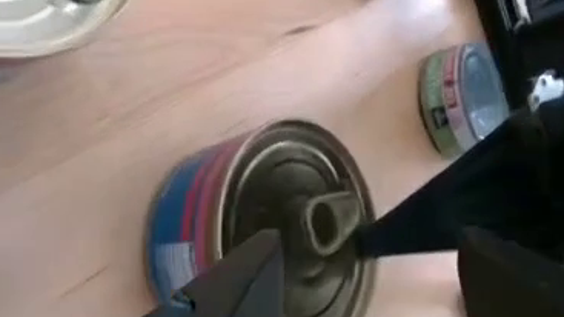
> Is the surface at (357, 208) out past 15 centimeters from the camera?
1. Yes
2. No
1. Yes
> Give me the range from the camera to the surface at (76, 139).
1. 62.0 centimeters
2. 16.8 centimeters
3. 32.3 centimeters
2. 16.8 centimeters
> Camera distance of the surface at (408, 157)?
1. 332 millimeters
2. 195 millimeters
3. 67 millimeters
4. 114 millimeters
1. 332 millimeters
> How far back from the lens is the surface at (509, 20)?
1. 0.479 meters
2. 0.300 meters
1. 0.479 meters
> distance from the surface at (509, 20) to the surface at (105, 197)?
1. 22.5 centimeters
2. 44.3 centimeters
2. 44.3 centimeters
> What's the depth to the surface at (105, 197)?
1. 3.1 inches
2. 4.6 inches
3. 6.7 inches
3. 6.7 inches
